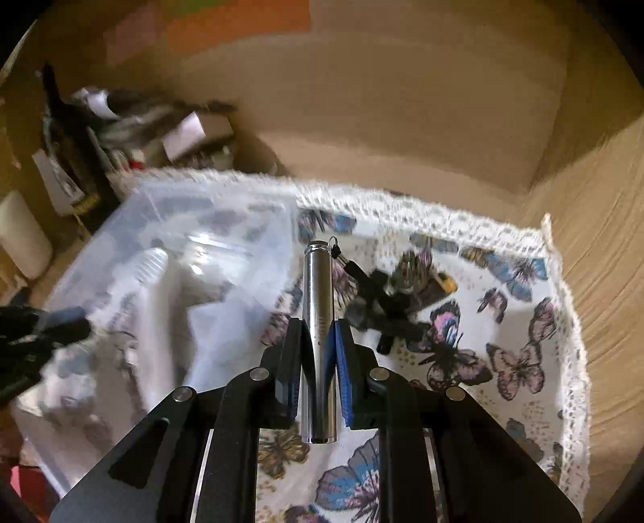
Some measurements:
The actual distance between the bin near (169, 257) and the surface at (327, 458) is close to 19.6 cm.
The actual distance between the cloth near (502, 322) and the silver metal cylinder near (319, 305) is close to 18.8 cm.
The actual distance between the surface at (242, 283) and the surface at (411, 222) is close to 18.2 cm.
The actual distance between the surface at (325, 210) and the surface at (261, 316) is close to 13.3 cm.
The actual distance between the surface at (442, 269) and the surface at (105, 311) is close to 34.1 cm.
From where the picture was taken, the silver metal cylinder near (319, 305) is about 11.7 cm away.
